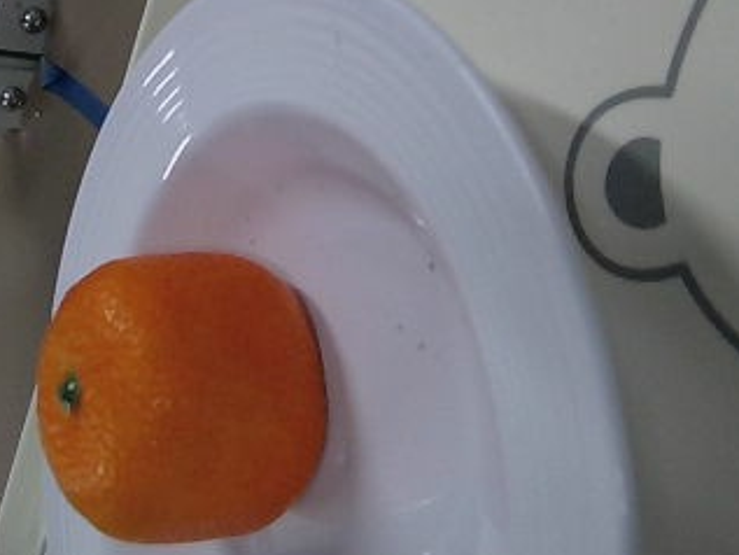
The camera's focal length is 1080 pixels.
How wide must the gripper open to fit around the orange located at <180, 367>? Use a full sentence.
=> The true width of the orange located at <180, 367> is 6.4 centimetres.
